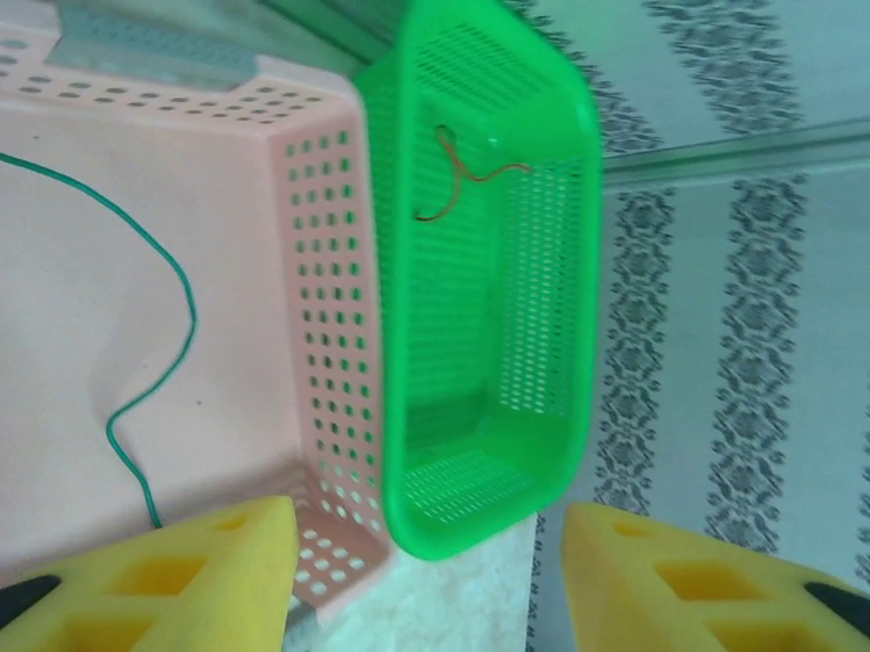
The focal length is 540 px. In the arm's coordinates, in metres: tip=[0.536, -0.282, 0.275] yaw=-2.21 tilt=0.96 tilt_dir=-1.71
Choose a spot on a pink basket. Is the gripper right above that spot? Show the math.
Pink basket: pixel (246, 177)
Spot straight below the gripper: (17, 385)
Error right in the image: about 0.120 m
Error up in the image: about 0.117 m
Image right, in the arm's axes = (cos(yaw), sin(yaw)) = (cos(-2.21), sin(-2.21)) = (-0.597, -0.803)
Image up, in the arm's axes = (-sin(yaw), cos(yaw)) = (0.803, -0.597)
Move = error right * image right + error up * image up = 0.120 * (-0.597, -0.803) + 0.117 * (0.803, -0.597) = (0.022, -0.166) m
Goal = tip + move = (0.536, -0.282) + (0.022, -0.166) = (0.558, -0.448) m
Distance to move = sqrt(0.022^2 + (-0.166)^2) = 0.167 m
Lined up (within 0.02 m)? 0.167 >= 0.02, so no
